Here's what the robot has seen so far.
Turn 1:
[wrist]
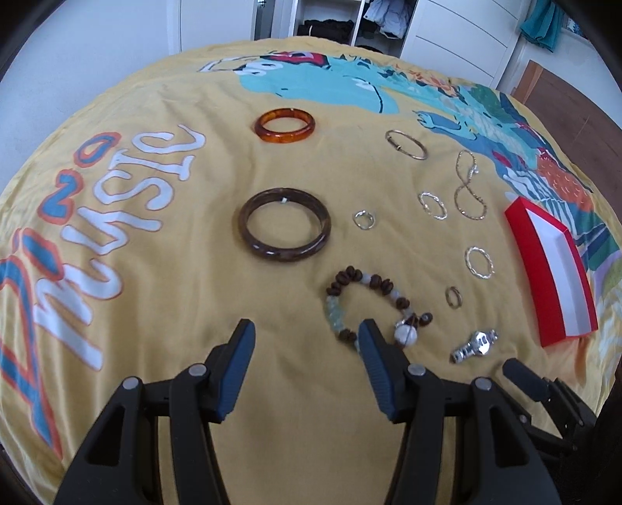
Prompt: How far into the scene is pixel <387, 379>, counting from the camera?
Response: Approx. 7.3 cm.

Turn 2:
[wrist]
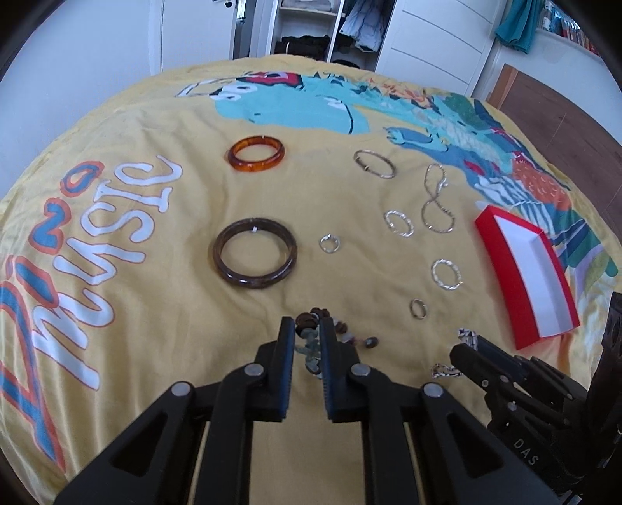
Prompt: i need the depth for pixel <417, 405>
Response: Approx. 6.0 cm.

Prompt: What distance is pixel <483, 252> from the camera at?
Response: Approx. 26.4 cm.

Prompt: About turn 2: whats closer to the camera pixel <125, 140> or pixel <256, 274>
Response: Pixel <256, 274>.

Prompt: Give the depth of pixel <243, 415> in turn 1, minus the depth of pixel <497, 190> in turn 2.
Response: -26.2 cm.

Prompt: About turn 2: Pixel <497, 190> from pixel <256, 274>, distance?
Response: Approx. 50.8 cm.

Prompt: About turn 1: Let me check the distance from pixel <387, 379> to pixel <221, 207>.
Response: Approx. 17.5 cm.

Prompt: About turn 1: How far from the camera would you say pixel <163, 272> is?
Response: Approx. 14.8 cm.

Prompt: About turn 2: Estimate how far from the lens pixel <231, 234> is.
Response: Approx. 21.1 cm.

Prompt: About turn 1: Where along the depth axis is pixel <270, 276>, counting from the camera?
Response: Approx. 16.2 cm.

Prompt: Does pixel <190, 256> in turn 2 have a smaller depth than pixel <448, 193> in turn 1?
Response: Yes.

